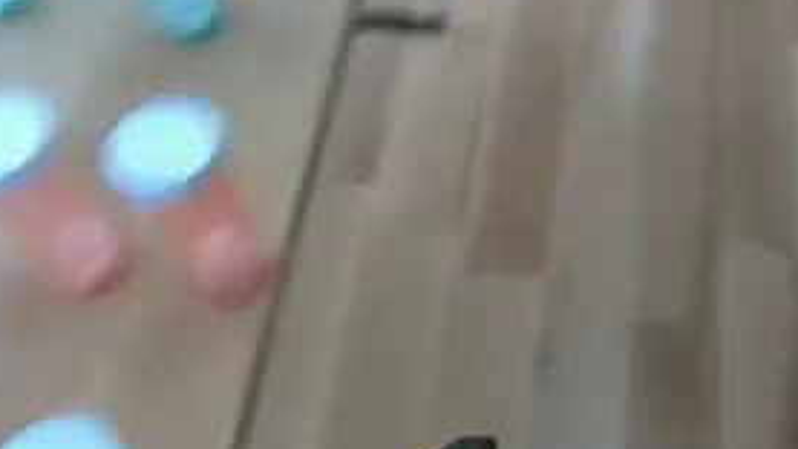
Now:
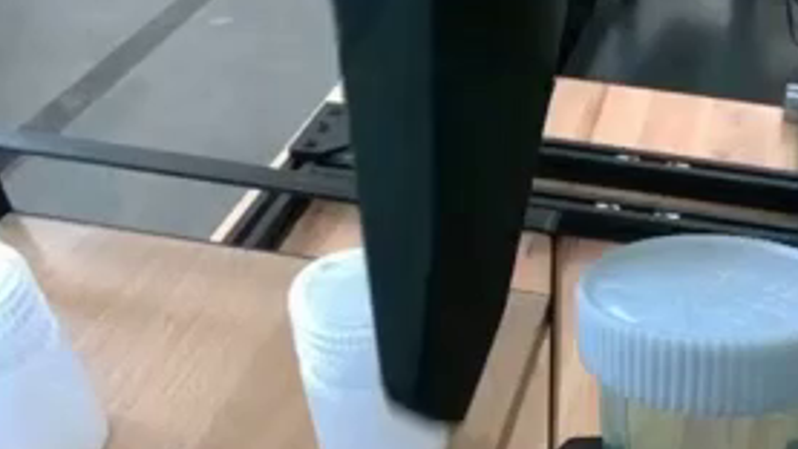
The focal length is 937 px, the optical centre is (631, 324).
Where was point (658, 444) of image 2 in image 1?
moved
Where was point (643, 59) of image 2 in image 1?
out of view
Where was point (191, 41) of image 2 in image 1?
out of view
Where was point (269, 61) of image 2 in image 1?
out of view
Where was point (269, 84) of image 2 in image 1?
out of view
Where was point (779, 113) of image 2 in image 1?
out of view
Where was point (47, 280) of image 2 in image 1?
out of view
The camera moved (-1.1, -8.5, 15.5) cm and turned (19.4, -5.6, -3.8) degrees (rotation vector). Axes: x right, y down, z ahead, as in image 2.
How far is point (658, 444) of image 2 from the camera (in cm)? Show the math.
Match in image 1: it moved, so can't triangulate
Depth by eye ~ 8.8 cm
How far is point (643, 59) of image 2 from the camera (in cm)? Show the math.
Match in image 1: out of view, so can't triangulate
Depth by eye ~ 218.5 cm
